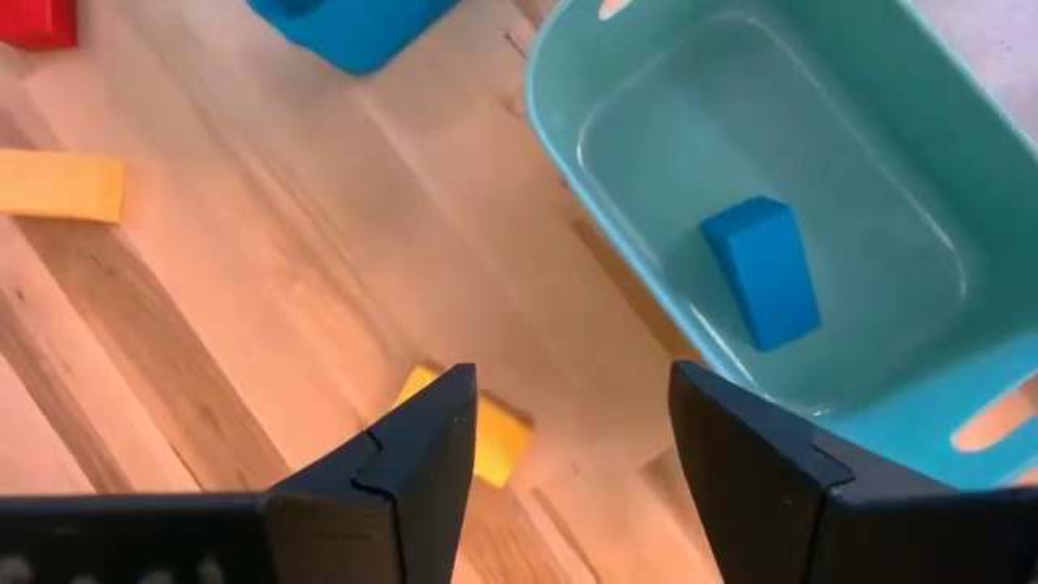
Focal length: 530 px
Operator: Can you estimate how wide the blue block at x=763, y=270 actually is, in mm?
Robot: 33 millimeters
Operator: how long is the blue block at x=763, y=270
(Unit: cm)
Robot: 6.5 centimeters
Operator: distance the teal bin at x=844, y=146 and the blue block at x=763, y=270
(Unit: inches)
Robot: 3.0 inches
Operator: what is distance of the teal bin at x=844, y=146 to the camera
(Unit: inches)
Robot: 9.5 inches
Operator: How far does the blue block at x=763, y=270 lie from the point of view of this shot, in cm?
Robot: 22.5 centimeters
